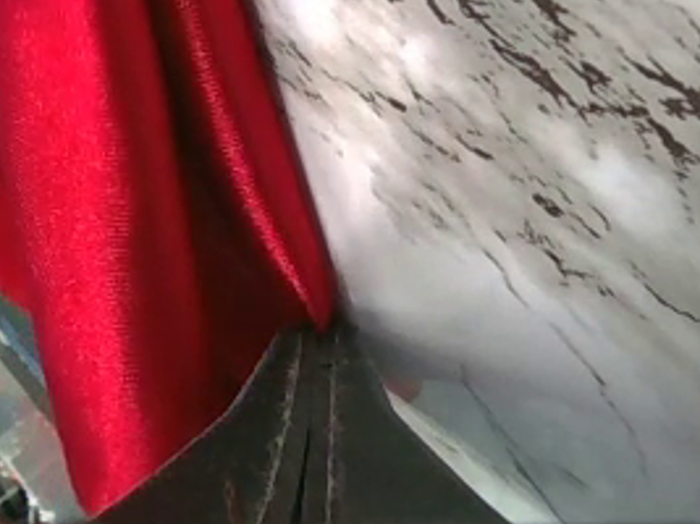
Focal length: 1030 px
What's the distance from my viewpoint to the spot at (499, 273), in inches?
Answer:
4.3 in
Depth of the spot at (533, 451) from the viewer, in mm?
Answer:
127 mm
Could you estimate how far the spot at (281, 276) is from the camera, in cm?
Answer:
13.2 cm
